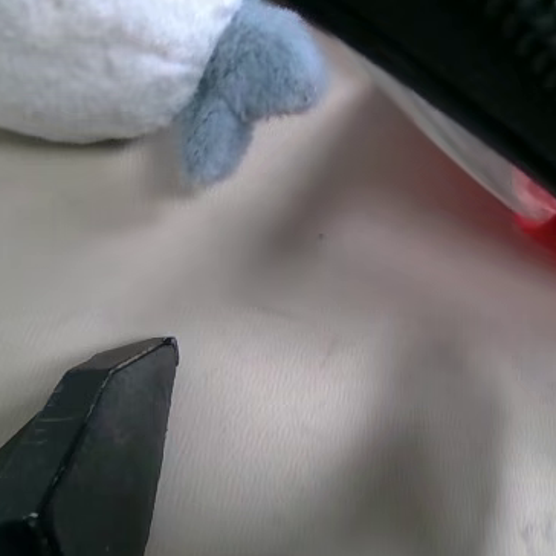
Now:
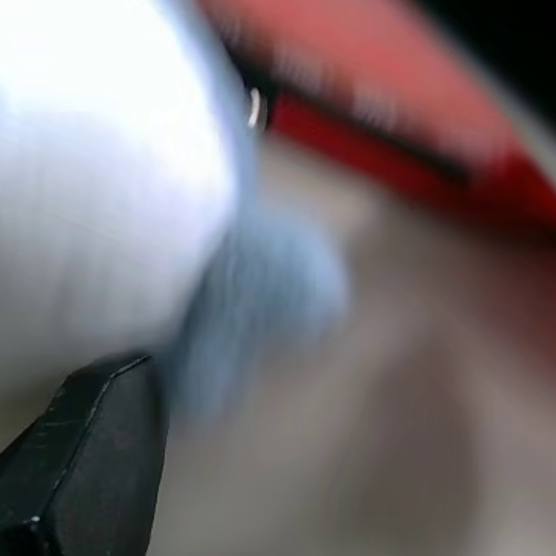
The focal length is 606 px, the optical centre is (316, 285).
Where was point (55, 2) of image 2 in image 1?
out of view
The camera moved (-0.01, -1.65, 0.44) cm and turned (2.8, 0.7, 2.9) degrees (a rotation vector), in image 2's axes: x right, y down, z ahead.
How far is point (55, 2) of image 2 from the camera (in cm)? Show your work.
Match in image 1: out of view, so can't triangulate
Estimated depth ≈ 7.1 cm
